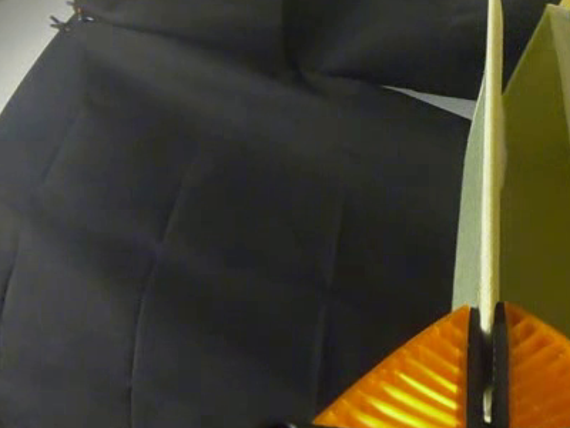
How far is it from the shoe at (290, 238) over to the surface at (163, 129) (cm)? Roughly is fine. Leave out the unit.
Shoe not visible.
Checking: how far is the surface at (181, 350) from the surface at (334, 44) (cm)? Roughly is fine. Leave out the unit.
80
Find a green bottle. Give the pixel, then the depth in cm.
Not in this picture.
Do you see a black cloth wall anywhere? Reply YES or NO.
YES.
